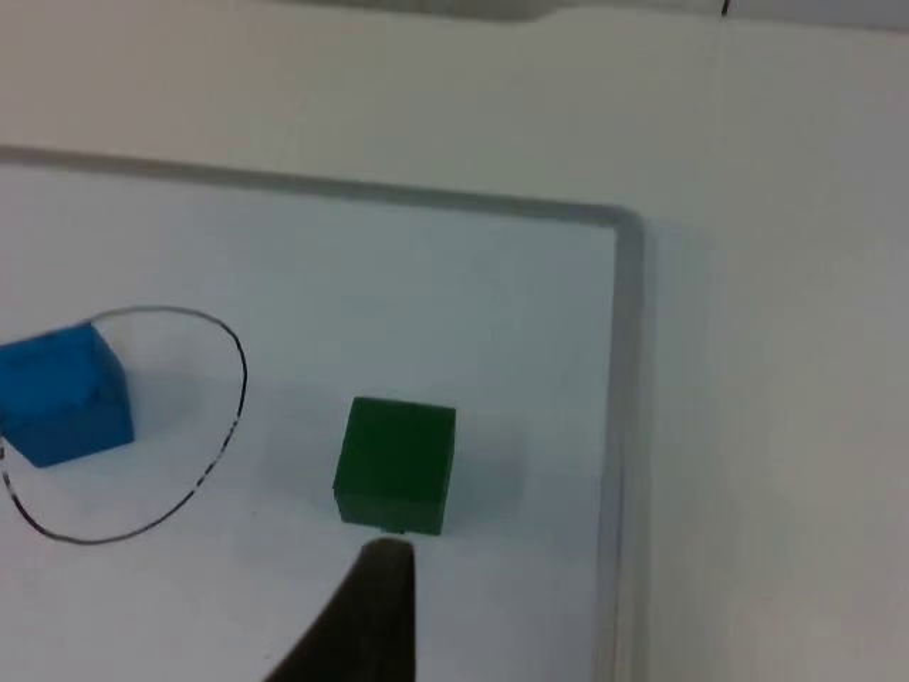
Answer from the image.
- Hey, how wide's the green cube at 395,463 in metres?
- 0.049m
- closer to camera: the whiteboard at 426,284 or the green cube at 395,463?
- the green cube
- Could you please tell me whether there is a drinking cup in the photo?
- No, there isn't.
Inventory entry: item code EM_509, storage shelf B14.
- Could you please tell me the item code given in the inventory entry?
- EM_509
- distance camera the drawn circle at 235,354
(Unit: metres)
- 0.471m
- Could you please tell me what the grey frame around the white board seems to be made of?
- It looks like it is made of metal or plastic.
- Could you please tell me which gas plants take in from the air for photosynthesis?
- Carbon dioxide
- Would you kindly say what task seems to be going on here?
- A gripper seems to be picking up or moving coloured cubes on a board with a circle drawn on it.
